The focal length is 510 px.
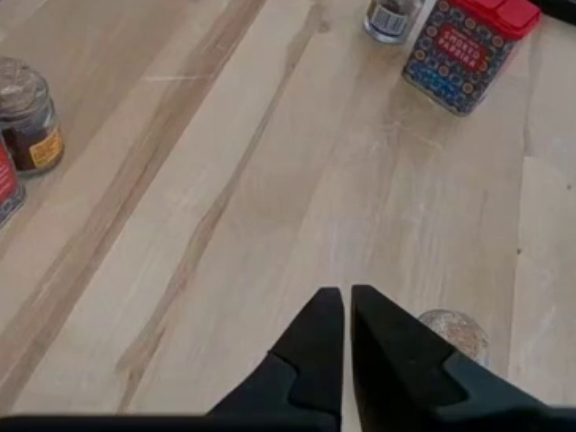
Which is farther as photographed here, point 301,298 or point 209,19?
point 209,19

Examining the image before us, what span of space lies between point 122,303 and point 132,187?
7.3 centimetres

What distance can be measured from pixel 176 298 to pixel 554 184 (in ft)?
0.945

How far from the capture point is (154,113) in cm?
34.0

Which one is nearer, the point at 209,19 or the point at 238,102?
the point at 238,102

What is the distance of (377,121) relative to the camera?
379 millimetres

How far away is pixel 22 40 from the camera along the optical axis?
35.1 cm

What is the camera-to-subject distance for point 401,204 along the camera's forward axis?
340 millimetres

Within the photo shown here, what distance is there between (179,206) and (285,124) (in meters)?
0.100

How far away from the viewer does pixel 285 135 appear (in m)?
0.352

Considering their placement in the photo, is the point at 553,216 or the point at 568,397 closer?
the point at 568,397

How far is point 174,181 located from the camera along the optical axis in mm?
314

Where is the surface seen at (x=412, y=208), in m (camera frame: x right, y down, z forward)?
(0.083, -0.005, 0.341)

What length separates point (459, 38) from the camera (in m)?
0.362

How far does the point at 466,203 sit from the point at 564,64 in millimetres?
222

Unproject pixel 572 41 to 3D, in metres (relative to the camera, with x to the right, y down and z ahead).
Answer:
(0.277, -0.169, 0.496)

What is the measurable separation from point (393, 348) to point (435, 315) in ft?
0.566

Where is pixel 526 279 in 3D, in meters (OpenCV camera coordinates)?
(0.153, 0.041, 0.328)

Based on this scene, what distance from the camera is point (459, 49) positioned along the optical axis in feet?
1.205

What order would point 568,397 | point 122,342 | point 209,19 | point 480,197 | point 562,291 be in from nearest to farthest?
point 122,342
point 568,397
point 562,291
point 480,197
point 209,19

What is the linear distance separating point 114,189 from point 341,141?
0.155 m

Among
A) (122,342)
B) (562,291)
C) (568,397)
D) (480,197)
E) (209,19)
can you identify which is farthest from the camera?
(209,19)

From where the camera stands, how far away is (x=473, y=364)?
7.0 cm
